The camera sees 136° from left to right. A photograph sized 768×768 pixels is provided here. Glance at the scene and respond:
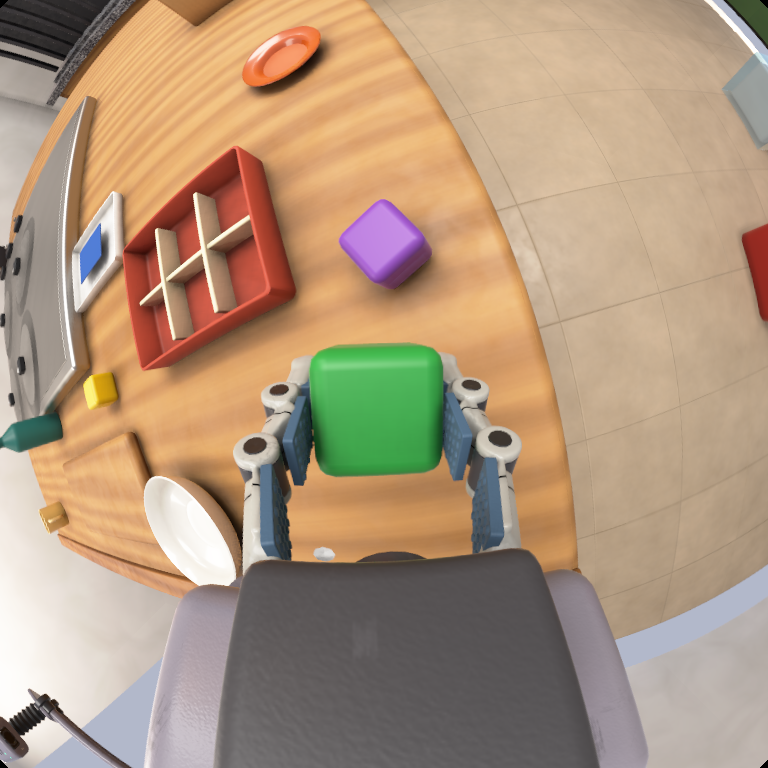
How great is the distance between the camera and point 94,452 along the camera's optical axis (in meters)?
0.431

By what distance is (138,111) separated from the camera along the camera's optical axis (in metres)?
0.325

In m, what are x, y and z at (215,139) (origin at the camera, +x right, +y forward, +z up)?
(-0.211, 0.286, 0.307)

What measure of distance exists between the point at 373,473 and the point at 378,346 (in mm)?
47

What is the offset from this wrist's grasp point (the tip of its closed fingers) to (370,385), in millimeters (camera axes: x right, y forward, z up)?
(-1, -29, 4)

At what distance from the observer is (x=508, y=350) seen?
0.242m

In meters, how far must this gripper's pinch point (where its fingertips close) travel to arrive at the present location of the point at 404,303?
0.140

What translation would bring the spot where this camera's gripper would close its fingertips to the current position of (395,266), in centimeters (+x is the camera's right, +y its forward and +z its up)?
(1.2, 7.0, 8.4)

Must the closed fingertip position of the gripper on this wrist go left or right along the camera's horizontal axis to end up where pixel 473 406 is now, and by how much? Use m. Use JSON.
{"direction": "right", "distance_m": 0.036}

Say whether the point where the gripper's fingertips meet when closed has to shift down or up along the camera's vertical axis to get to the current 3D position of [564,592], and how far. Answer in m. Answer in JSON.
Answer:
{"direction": "down", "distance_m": 0.030}

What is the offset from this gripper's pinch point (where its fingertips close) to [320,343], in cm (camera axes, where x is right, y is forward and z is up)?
(-5.3, 14.6, 4.1)

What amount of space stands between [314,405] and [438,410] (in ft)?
0.147

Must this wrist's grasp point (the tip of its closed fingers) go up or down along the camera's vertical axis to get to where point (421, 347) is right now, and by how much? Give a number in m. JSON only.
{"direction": "up", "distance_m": 0.017}

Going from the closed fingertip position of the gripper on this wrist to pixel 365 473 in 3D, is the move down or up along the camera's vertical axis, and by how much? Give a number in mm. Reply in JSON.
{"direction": "down", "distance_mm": 29}

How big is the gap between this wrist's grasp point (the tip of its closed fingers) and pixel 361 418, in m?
0.028

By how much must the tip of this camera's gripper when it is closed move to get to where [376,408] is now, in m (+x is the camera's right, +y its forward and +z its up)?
(0.001, -0.027, -0.004)

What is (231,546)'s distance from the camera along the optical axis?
0.315 meters

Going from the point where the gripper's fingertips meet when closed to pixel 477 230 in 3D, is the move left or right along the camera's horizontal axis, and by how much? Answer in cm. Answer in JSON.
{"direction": "right", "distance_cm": 7.9}

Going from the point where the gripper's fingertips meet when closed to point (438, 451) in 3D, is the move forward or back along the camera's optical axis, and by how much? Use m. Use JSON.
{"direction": "back", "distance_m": 0.021}

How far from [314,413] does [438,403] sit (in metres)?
0.045
